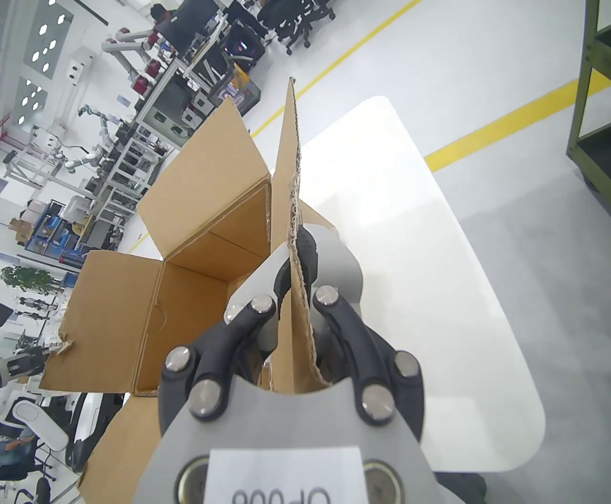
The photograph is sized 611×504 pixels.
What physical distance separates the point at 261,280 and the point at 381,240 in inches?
10.83

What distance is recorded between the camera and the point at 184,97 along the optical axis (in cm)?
265.9

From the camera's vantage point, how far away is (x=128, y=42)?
7.948 ft

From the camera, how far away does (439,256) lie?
10.77 inches

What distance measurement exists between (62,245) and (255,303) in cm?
553.5

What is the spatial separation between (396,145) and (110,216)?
15.591ft

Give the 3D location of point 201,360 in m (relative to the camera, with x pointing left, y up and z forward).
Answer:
(0.028, -0.033, 0.067)

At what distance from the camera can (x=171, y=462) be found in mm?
47

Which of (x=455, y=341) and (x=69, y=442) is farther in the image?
(x=69, y=442)

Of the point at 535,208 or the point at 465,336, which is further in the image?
the point at 535,208

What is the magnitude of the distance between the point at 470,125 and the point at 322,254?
1032mm

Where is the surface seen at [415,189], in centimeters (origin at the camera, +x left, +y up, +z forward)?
(-17.6, 8.4, 33.0)

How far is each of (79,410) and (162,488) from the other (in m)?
2.842

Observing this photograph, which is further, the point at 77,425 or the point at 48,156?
the point at 48,156

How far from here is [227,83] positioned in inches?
90.12

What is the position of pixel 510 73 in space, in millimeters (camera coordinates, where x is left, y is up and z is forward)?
(-817, 657, 762)

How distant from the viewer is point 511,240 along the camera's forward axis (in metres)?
0.589

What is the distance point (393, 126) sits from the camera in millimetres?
406

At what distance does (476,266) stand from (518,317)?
50.4 cm

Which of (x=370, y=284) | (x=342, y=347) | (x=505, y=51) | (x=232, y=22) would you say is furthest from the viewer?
(x=232, y=22)

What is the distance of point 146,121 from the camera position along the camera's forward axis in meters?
2.685

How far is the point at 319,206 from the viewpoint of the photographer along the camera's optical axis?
17.81 inches

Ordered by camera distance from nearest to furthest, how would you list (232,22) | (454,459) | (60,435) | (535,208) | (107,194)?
(454,459) < (535,208) < (60,435) < (232,22) < (107,194)
